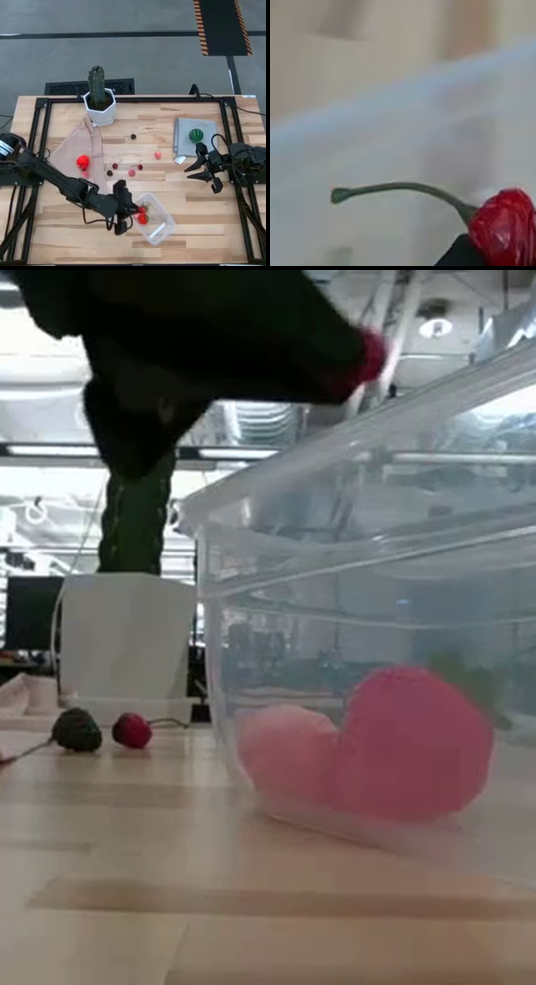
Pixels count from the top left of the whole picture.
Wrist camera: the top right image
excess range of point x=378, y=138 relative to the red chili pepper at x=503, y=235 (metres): 0.18
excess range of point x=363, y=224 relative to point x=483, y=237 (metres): 0.15
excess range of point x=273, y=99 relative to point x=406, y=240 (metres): 0.04
